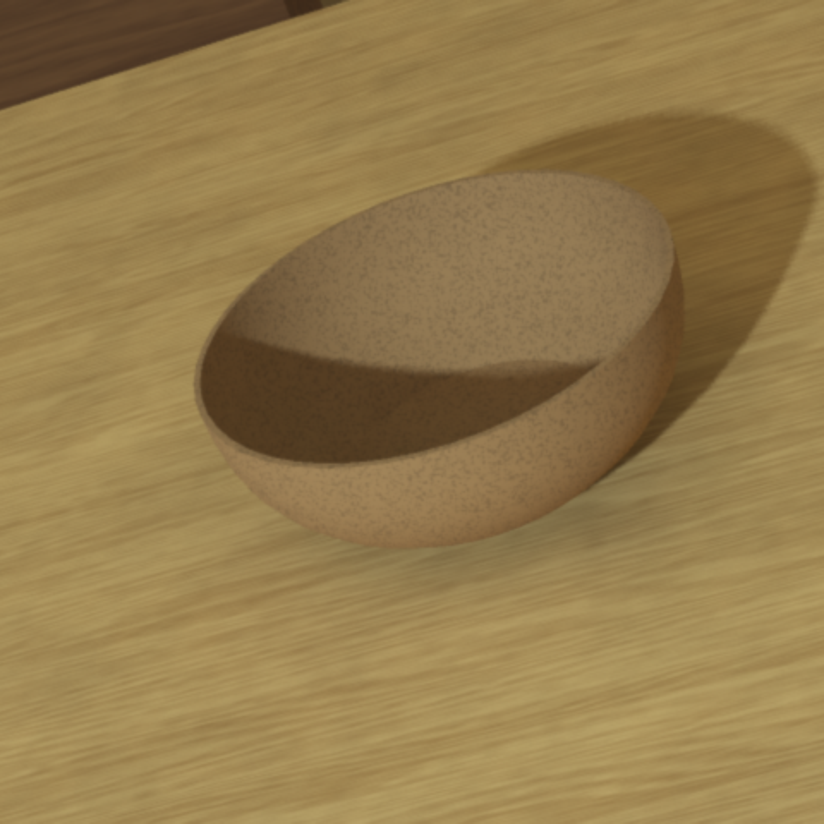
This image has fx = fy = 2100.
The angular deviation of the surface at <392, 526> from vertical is 20 degrees.
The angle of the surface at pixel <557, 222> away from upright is 12 degrees.
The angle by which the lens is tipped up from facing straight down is 57 degrees.
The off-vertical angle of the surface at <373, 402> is 53 degrees.
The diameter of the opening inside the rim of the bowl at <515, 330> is 0.171 meters.
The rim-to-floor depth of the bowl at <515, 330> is 0.063 meters.
